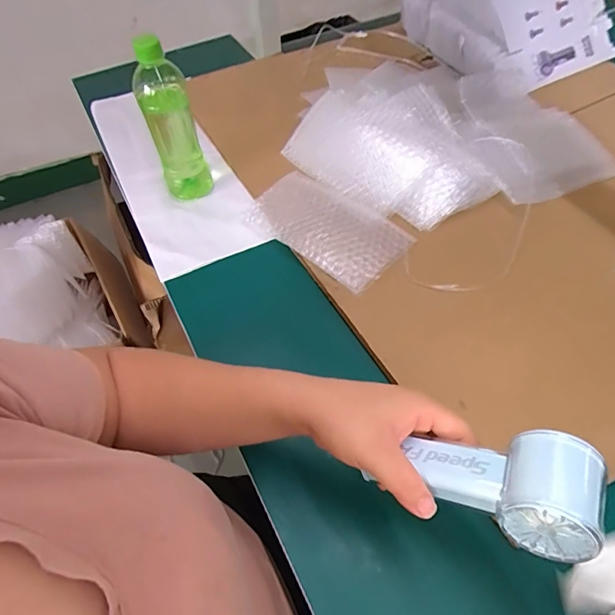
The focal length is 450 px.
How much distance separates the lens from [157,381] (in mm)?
386

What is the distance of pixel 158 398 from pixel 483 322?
37.4cm

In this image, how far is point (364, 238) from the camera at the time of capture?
56.8 centimetres

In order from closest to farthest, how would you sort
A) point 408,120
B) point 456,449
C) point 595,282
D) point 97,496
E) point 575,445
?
point 97,496
point 575,445
point 456,449
point 595,282
point 408,120

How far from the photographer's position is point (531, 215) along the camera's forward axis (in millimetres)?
589

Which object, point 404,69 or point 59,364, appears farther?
point 404,69

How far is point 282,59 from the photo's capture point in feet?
2.810

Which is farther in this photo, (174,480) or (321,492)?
(321,492)

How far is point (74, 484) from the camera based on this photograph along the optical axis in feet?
0.778

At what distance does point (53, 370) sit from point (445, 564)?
360 mm

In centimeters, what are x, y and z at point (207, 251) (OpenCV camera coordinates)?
(-13.3, -7.5, 59.9)

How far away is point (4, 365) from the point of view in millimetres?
262

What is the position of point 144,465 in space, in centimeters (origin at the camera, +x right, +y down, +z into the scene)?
(-10.3, 9.9, 28.2)

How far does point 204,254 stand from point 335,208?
185 millimetres

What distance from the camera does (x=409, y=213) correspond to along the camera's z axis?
0.597 meters

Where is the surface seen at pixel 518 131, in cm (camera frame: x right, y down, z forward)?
(30.9, -25.8, 65.7)

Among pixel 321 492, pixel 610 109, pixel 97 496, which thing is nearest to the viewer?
pixel 97 496

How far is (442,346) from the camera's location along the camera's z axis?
53.3 cm

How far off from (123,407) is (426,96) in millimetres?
596

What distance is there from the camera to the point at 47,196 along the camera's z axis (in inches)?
61.20

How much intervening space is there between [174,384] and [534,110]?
26.52 inches

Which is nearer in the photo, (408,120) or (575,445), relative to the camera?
(575,445)

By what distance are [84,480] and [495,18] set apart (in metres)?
0.886
